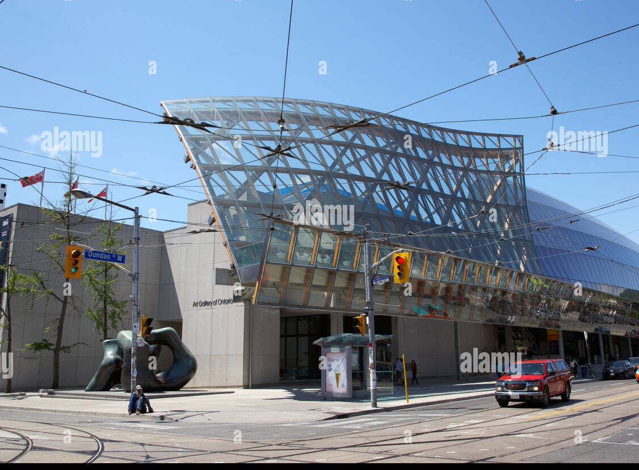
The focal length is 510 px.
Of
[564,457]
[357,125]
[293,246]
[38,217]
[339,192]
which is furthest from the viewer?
[38,217]

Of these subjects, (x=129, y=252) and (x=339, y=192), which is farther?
(x=129, y=252)

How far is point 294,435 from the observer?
13.9 meters

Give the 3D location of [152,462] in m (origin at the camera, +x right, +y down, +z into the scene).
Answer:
(-3.10, 4.22, 9.50)

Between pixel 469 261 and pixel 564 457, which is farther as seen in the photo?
pixel 469 261

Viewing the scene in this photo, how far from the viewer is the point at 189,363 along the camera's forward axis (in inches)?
1312

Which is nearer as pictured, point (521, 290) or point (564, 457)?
point (564, 457)

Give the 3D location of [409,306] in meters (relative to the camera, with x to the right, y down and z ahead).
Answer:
(6.30, 5.03, 35.85)

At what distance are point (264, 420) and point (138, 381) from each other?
584 inches

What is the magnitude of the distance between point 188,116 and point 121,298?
2033cm

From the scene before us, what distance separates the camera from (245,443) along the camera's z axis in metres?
12.2

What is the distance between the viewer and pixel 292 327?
152 feet

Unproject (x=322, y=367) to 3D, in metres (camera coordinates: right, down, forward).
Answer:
(0.17, 6.93, 26.78)

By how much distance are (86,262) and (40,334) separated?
6.67m

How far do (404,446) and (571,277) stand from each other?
188ft

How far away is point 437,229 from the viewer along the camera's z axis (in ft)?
130

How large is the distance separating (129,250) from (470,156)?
3335 centimetres

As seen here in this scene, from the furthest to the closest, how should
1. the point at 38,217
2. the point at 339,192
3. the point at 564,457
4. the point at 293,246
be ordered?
the point at 38,217, the point at 339,192, the point at 293,246, the point at 564,457

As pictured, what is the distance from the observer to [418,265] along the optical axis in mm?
35171

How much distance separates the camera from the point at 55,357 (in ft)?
125

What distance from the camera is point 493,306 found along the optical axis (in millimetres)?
43148

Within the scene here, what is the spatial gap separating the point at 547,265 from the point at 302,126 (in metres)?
37.0

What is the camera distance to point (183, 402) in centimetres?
2673
